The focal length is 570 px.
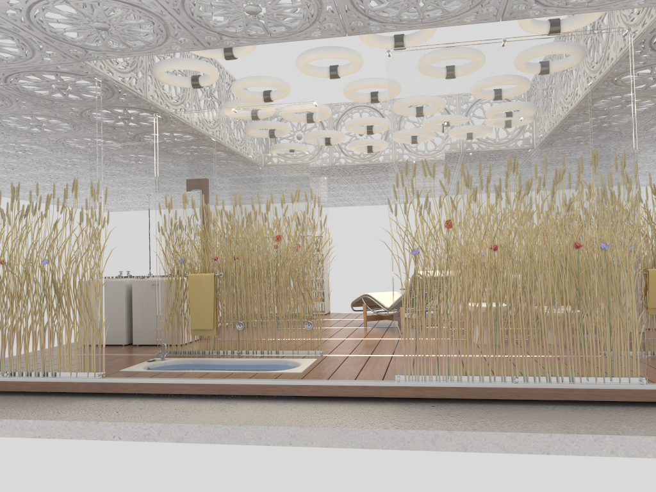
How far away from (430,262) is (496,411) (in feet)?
3.86

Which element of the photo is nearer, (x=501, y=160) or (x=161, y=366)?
(x=501, y=160)

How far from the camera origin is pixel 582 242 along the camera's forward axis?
13.7ft

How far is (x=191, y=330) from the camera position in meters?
5.96

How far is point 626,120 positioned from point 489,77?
40.5 inches

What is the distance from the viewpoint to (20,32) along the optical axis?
445cm

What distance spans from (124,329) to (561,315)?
16.4 ft

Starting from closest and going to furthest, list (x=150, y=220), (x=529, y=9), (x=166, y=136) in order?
(x=529, y=9) → (x=166, y=136) → (x=150, y=220)

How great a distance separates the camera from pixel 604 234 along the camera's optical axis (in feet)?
13.6

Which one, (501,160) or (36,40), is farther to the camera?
(36,40)

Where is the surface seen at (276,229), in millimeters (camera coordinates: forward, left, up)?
(5879, 534, 169)

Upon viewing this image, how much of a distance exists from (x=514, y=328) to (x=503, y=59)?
2.03m

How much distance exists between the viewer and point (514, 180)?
168 inches

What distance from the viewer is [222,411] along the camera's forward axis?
14.1 ft

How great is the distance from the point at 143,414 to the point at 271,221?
2.37 m

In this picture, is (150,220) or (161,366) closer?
(161,366)

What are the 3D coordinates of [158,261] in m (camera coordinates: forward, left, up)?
(6.10, 1.82, -0.17)

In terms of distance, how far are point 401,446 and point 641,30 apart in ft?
13.0

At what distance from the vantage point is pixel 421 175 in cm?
439

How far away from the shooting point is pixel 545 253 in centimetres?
422

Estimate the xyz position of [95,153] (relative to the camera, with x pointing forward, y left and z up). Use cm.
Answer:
(489, 200, 80)

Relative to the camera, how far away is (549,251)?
4214mm

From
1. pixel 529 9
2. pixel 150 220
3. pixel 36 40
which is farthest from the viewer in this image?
pixel 150 220
